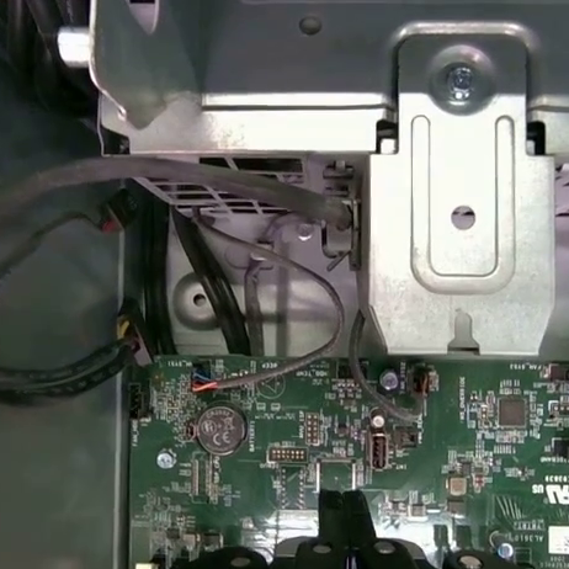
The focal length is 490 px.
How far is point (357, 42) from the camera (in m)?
0.128
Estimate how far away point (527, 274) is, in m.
0.124
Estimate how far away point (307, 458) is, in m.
0.206
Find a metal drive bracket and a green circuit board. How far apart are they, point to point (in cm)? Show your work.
Metal drive bracket: pixel (458, 222), depth ≈ 12.6 cm
Green circuit board: pixel (516, 464), depth ≈ 20.4 cm
Offset across the image ≈ 10.2 cm
Depth offset = 20.4 - 12.6 = 7.8 cm
Straight-line distance = √(offset across the image² + depth offset²) = √(10.2² + 7.8²) = 12.8 cm
